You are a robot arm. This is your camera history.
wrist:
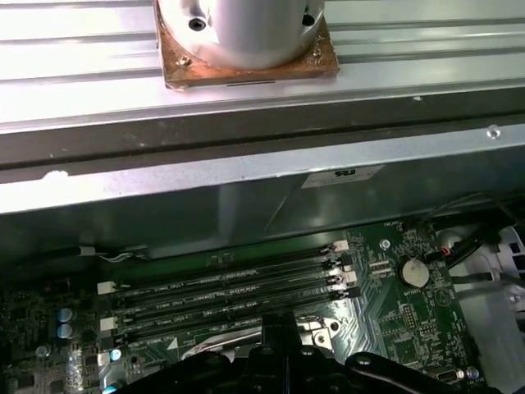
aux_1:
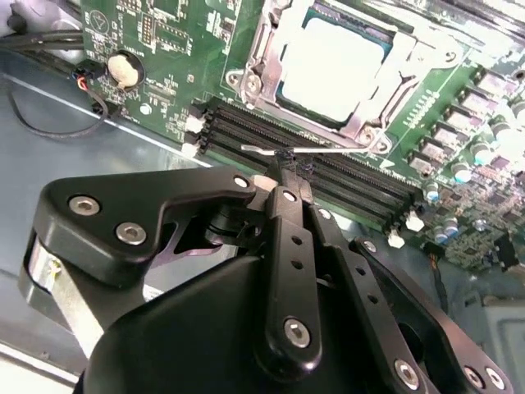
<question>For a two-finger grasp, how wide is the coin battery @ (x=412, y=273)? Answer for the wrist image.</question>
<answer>0.021m</answer>
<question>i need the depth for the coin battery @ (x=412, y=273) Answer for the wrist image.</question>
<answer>0.227m</answer>
